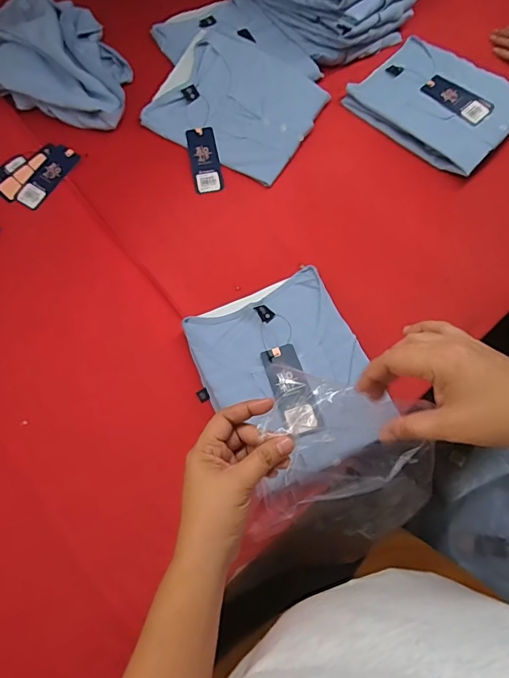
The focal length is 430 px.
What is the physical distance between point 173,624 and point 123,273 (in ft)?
1.549

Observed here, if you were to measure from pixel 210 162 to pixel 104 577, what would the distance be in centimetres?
62.0

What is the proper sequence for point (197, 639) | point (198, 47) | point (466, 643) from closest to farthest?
1. point (466, 643)
2. point (197, 639)
3. point (198, 47)

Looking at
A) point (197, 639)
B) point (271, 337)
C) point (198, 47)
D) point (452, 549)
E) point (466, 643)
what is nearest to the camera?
point (466, 643)

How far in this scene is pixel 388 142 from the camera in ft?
2.428

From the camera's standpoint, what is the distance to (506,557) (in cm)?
104.6

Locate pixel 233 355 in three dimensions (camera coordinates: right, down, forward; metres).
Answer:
(-0.028, 0.022, 0.583)

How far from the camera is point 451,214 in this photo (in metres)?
0.724

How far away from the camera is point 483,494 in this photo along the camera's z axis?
1.066 meters

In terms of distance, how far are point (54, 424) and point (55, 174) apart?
405 mm

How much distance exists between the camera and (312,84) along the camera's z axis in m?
0.752

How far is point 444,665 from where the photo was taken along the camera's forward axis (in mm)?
244

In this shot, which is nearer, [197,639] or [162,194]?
[197,639]

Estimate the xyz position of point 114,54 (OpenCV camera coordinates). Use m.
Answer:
(-0.253, -0.514, 0.786)

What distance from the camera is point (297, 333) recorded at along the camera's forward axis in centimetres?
60.1

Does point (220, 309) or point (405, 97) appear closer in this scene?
point (220, 309)

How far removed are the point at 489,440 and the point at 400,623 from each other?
0.482 ft

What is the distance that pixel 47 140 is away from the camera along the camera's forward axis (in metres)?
0.728

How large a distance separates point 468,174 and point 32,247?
70.5cm

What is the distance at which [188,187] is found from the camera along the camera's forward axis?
710 mm

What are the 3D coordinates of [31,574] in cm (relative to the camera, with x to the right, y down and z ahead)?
(-26.8, 28.3, 52.2)

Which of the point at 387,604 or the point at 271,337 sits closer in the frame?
the point at 387,604

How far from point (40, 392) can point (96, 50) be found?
0.602 meters
